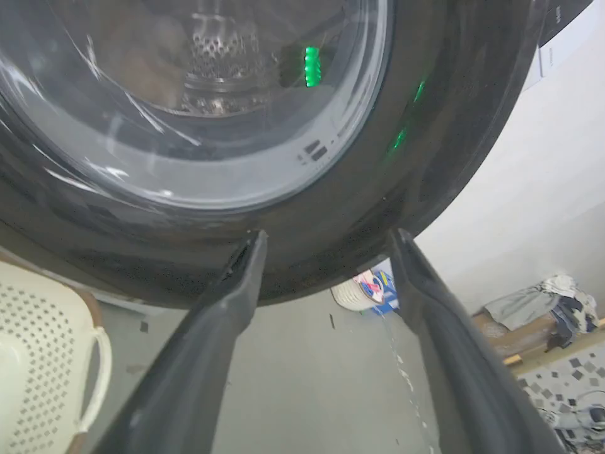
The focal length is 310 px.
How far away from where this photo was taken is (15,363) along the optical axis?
0.430 meters

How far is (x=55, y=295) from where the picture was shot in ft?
1.315

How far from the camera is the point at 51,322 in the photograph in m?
0.416

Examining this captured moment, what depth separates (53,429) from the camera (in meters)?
0.359

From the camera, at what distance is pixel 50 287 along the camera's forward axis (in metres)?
0.393

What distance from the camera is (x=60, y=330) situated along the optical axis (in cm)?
41.6

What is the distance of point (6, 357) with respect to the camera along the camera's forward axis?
425mm

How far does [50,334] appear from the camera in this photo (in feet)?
1.379

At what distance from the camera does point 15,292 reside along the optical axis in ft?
1.268
